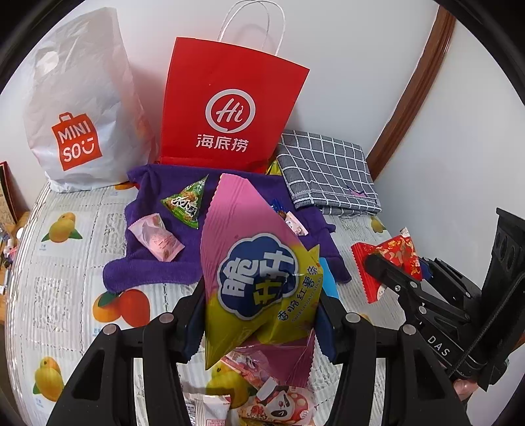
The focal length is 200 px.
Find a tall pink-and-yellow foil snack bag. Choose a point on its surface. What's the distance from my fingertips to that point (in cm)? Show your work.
Where the fingertips would meet: pixel (258, 280), depth ≈ 13.1 cm
Tall pink-and-yellow foil snack bag: pixel (263, 280), depth ≈ 7.7 cm
Forward = object depth − fingertip depth = 7.7 − 13.1 = -5.4 cm
Right of the fingertips ≈ 0.2 cm
Down from the fingertips ≈ -1.4 cm
Straight-line distance = √(forward² + right² + down²) = √((-5.4)² + 0.2² + (-1.4)²) = 5.6 cm
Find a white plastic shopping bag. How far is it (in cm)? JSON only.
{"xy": [110, 126], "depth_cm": 21.1}
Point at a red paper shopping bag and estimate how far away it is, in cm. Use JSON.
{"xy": [230, 98], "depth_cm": 27.5}
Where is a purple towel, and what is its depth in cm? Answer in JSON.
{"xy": [159, 181], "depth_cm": 33.0}
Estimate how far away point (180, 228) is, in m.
0.298
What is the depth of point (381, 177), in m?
0.653
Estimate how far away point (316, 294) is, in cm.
8.3
